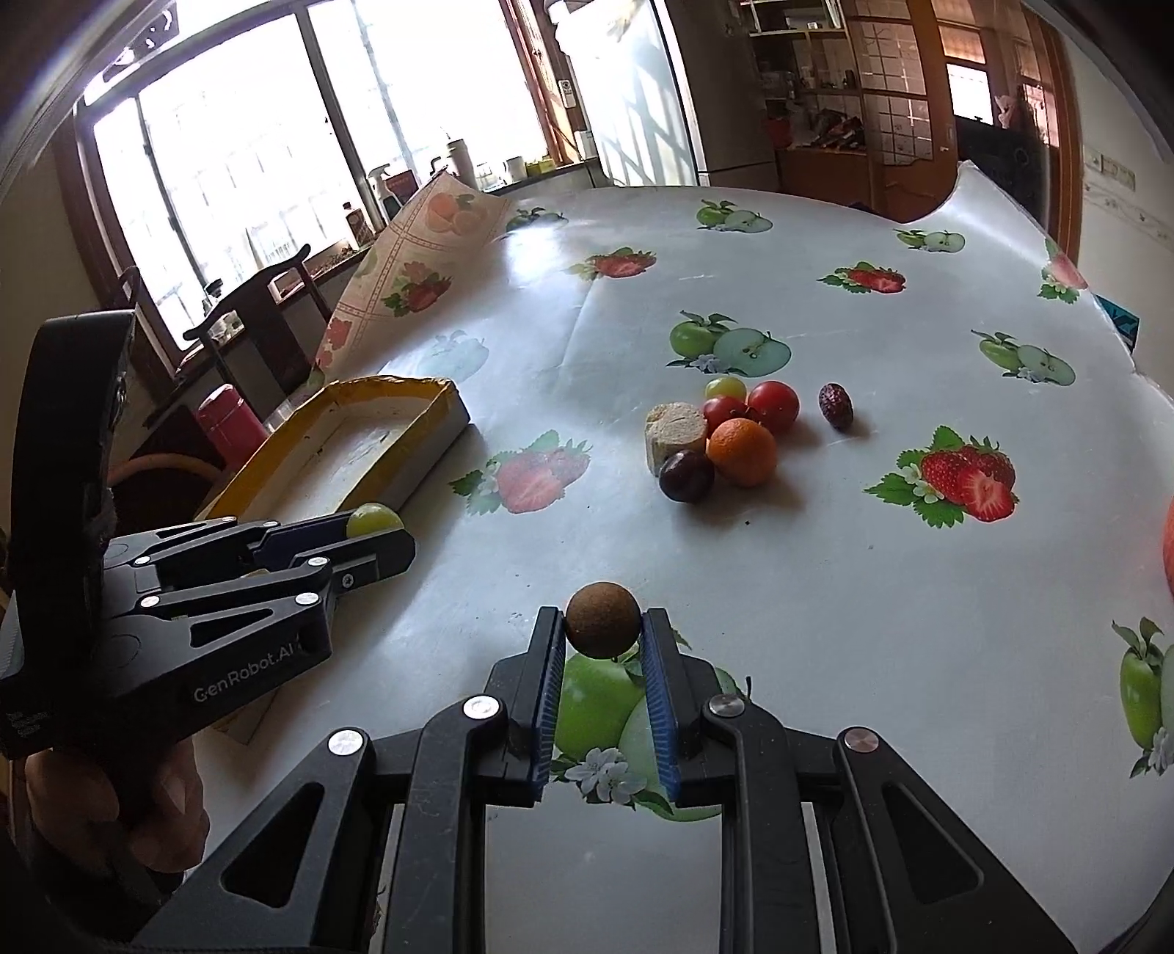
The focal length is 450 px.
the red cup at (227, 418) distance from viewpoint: 39.7 centimeters.
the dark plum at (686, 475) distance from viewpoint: 21.5 centimeters.
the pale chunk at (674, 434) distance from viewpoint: 23.3 centimeters.
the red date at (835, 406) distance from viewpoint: 22.6 centimeters.
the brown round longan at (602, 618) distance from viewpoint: 11.3 centimeters.
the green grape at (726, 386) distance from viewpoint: 25.9 centimeters.
